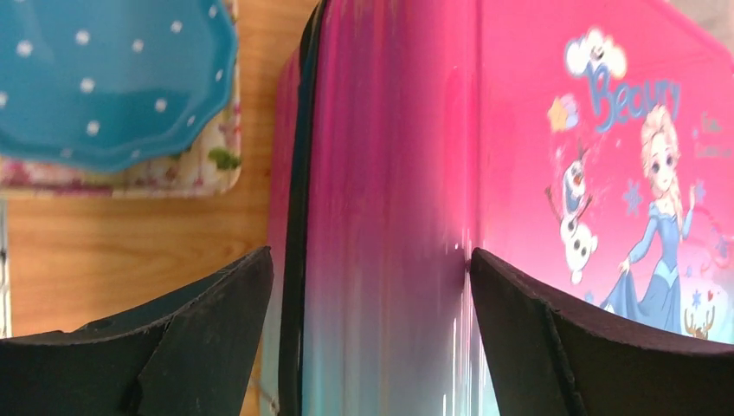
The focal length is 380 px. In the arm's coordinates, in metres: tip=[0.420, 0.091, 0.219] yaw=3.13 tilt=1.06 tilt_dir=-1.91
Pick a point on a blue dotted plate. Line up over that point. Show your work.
Blue dotted plate: pixel (118, 65)
Going straight down, the gripper lands at: (366, 255)
Offset right in the picture: about -0.107 m
Offset up in the picture: about 0.135 m
Picture right, in the arm's axes = (cos(yaw), sin(yaw)) = (cos(3.13), sin(3.13)) = (-1.000, 0.012)
Picture up, in the arm's axes = (-sin(yaw), cos(yaw)) = (-0.012, -1.000)
Move = offset right * picture right + offset up * picture up = -0.107 * (-1.000, 0.012) + 0.135 * (-0.012, -1.000) = (0.105, -0.136) m
Goal = tip + move = (0.420, 0.091) + (0.105, -0.136) = (0.525, -0.045) m
Length of the move = sqrt(0.105^2 + (-0.136)^2) = 0.172 m
Already lined up (within 0.02 m)? 0.172 >= 0.02, so no
